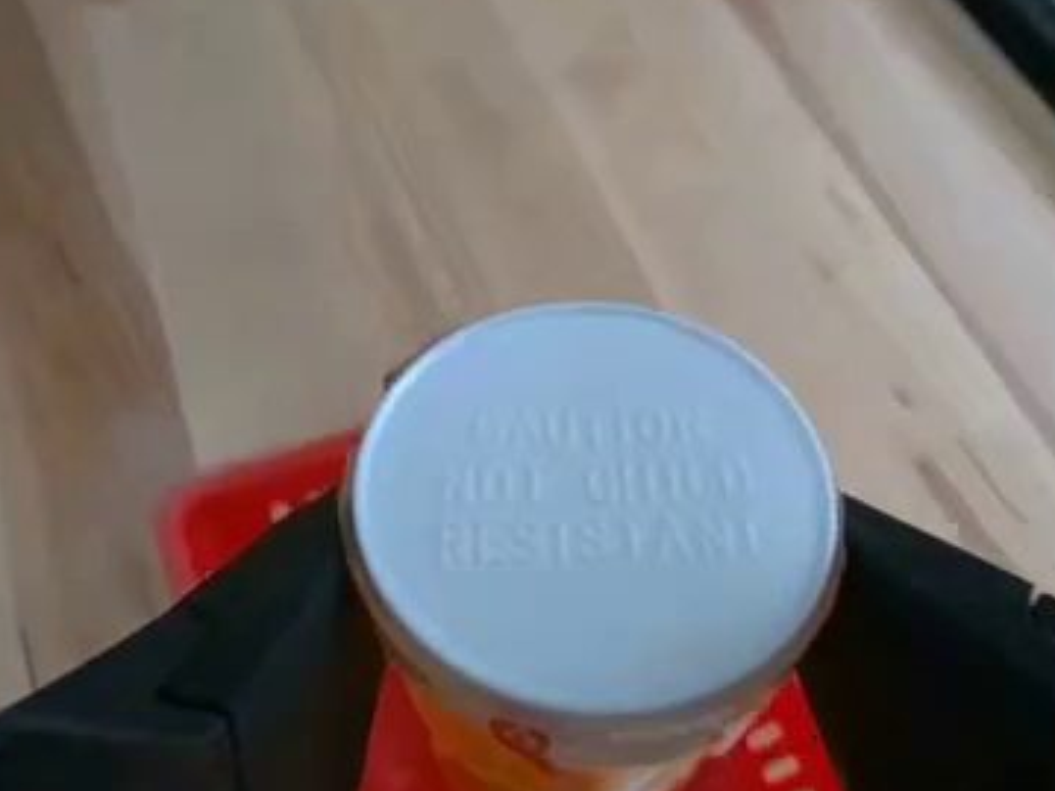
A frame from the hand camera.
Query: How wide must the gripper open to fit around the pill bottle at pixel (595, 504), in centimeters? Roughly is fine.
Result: About 4 centimeters
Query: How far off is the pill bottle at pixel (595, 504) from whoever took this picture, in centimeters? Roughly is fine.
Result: About 9 centimeters
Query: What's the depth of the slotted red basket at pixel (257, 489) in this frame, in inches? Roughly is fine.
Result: About 7 inches
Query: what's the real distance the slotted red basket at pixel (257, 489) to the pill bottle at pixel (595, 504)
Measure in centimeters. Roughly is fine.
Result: About 10 centimeters
